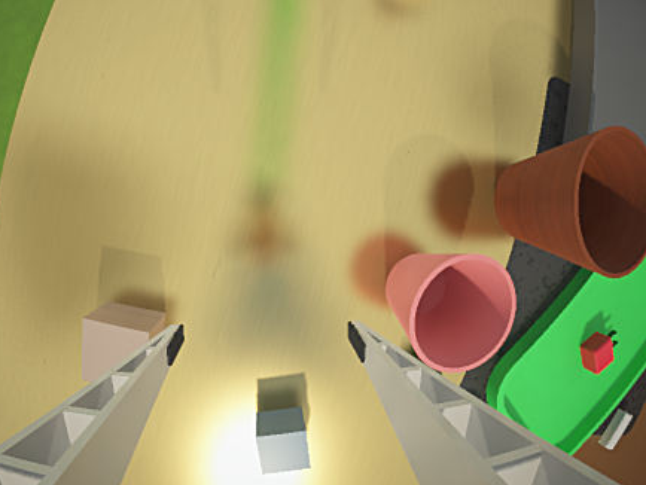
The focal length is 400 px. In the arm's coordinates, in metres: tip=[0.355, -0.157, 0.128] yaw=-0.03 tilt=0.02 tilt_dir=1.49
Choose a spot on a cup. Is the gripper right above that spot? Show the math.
Cup: at (453, 307)
Where the gripper would land: (264, 271)
Error right in the image ≈ 0.132 m
Error up in the image ≈ -0.027 m
Image right, in the arm's axes = (cos(yaw), sin(yaw)) = (cos(-0.03), sin(-0.03)) = (1.000, -0.030)
Image up, in the arm's axes = (-sin(yaw), cos(yaw)) = (0.030, 1.000)
Move = error right * image right + error up * image up = 0.132 * (1.000, -0.030) + (-0.027) * (0.030, 1.000) = (0.131, -0.031) m
New position = tip + move = (0.355, -0.157) + (0.131, -0.031) = (0.486, -0.188) m
Length of the move = sqrt(0.131^2 + (-0.031)^2) = 0.135 m
Lined up (within 0.02 m)? 0.135 >= 0.02, so no
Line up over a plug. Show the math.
Plug: at (597, 351)
Where the gripper would land: (264, 271)
Error right in the image ≈ 0.290 m
Error up in the image ≈ -0.086 m
Image right, in the arm's axes = (cos(yaw), sin(yaw)) = (cos(-0.03), sin(-0.03)) = (1.000, -0.030)
Image up, in the arm's axes = (-sin(yaw), cos(yaw)) = (0.030, 1.000)
Move = error right * image right + error up * image up = 0.290 * (1.000, -0.030) + (-0.086) * (0.030, 1.000) = (0.287, -0.095) m
New position = tip + move = (0.355, -0.157) + (0.287, -0.095) = (0.642, -0.252) m
Length of the move = sqrt(0.287^2 + (-0.095)^2) = 0.302 m
Lined up before the move (within 0.02 m)? 0.302 >= 0.02, so no
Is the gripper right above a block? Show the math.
Block: at (282, 441)
Where the gripper would land: (264, 271)
Error right in the image ≈ 0.010 m
Error up in the image ≈ -0.115 m
Image right, in the arm's axes = (cos(yaw), sin(yaw)) = (cos(-0.03), sin(-0.03)) = (1.000, -0.030)
Image up, in the arm's axes = (-sin(yaw), cos(yaw)) = (0.030, 1.000)
Move = error right * image right + error up * image up = 0.010 * (1.000, -0.030) + (-0.115) * (0.030, 1.000) = (0.007, -0.115) m
New position = tip + move = (0.355, -0.157) + (0.007, -0.115) = (0.362, -0.272) m
Length of the move = sqrt(0.007^2 + (-0.115)^2) = 0.115 m
Lined up (within 0.02 m)? 0.115 >= 0.02, so no
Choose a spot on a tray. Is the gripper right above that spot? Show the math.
Tray: at (557, 366)
Where the gripper would land: (264, 271)
Error right in the image ≈ 0.261 m
Error up in the image ≈ -0.103 m
Image right, in the arm's axes = (cos(yaw), sin(yaw)) = (cos(-0.03), sin(-0.03)) = (1.000, -0.030)
Image up, in the arm's axes = (-sin(yaw), cos(yaw)) = (0.030, 1.000)
Move = error right * image right + error up * image up = 0.261 * (1.000, -0.030) + (-0.103) * (0.030, 1.000) = (0.258, -0.111) m
New position = tip + move = (0.355, -0.157) + (0.258, -0.111) = (0.613, -0.268) m
Length of the move = sqrt(0.258^2 + (-0.111)^2) = 0.281 m
Lined up (within 0.02 m)? 0.281 >= 0.02, so no
